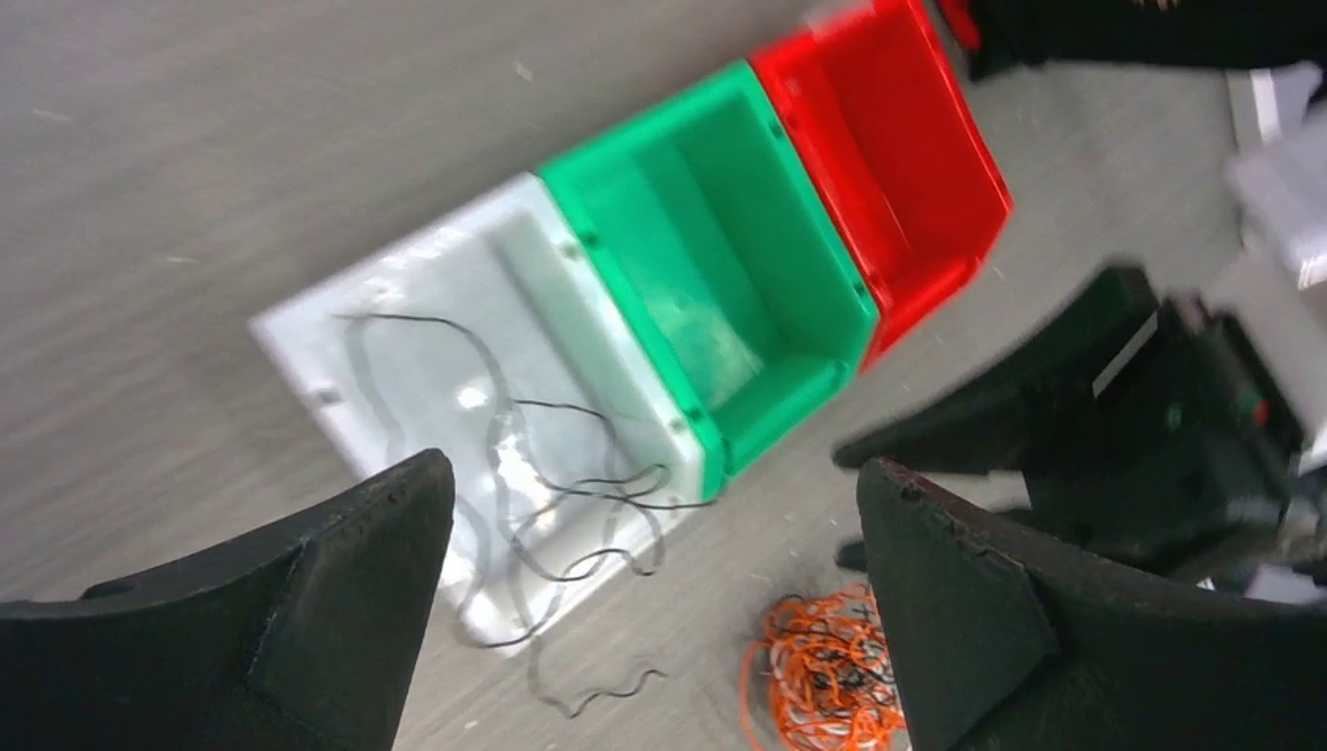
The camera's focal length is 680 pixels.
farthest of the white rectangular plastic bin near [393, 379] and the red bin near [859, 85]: The red bin
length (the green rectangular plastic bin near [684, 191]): 179 millimeters
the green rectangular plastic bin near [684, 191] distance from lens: 390 millimeters
